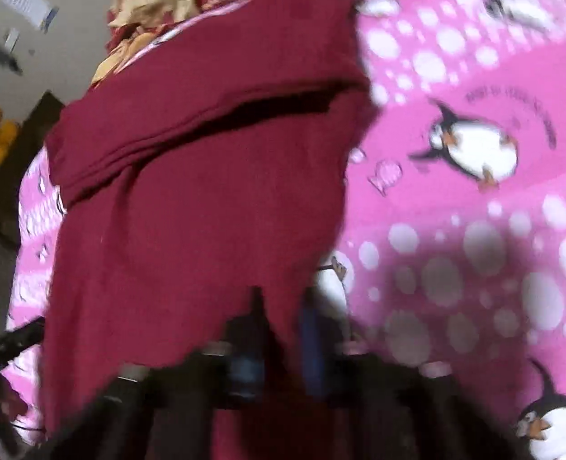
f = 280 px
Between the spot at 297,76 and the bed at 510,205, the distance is 5 inches.
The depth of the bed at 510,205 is 3 inches.
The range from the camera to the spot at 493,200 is 4 inches.
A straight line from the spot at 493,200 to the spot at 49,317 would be 13 inches long.
